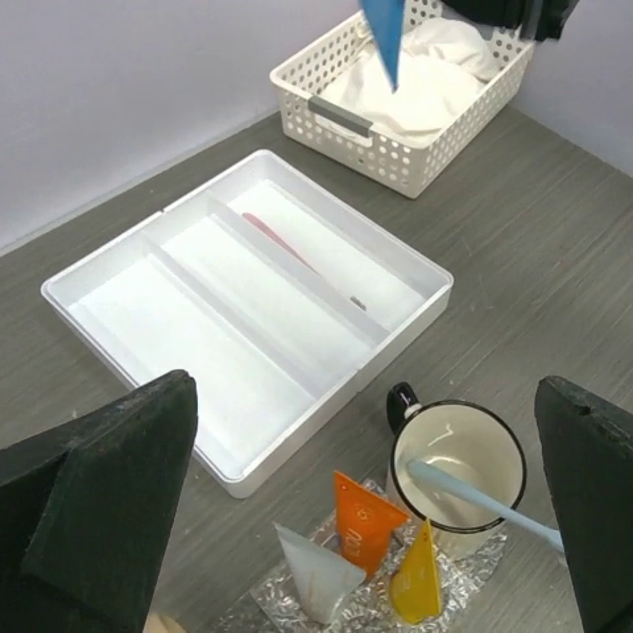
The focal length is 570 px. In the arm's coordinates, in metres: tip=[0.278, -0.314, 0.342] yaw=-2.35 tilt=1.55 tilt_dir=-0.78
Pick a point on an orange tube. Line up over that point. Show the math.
Orange tube: at (363, 518)
Going straight down, the gripper lands at: (355, 602)
Error right in the image ≈ 0.004 m
Error up in the image ≈ 0.032 m
Image right, in the arm's axes = (cos(yaw), sin(yaw)) = (cos(-2.35), sin(-2.35)) = (-0.703, -0.711)
Image up, in the arm's axes = (-sin(yaw), cos(yaw)) = (0.711, -0.703)
Move = error right × image right + error up × image up = 0.004 × (-0.703, -0.711) + 0.032 × (0.711, -0.703) = (0.020, -0.025) m
Goal = tip + move = (0.278, -0.314) + (0.020, -0.025) = (0.298, -0.339) m
Length of the move = √(0.020² + (-0.025)²) = 0.032 m
Lined up before the move (within 0.02 m)? 0.032 ≥ 0.02, so no
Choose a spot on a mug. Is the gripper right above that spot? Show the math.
Mug: at (459, 462)
Going straight down, the gripper lands at: (355, 602)
Error right in the image ≈ 0.072 m
Error up in the image ≈ 0.091 m
Image right, in the arm's axes = (cos(yaw), sin(yaw)) = (cos(-2.35), sin(-2.35)) = (-0.703, -0.711)
Image up, in the arm's axes = (-sin(yaw), cos(yaw)) = (0.711, -0.703)
Move = error right × image right + error up × image up = 0.072 × (-0.703, -0.711) + 0.091 × (0.711, -0.703) = (0.014, -0.115) m
Goal = tip + move = (0.278, -0.314) + (0.014, -0.115) = (0.292, -0.429) m
Length of the move = √(0.014² + (-0.115)²) = 0.116 m
Lined up (within 0.02 m)? 0.116 ≥ 0.02, so no
